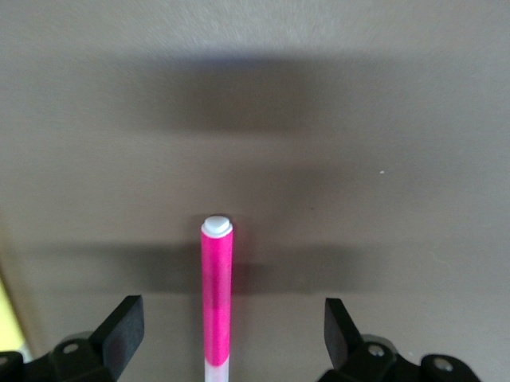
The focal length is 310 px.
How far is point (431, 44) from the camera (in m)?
0.132
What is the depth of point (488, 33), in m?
0.130
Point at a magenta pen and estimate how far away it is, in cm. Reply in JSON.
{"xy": [216, 298], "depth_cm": 17.0}
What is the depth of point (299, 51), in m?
0.132
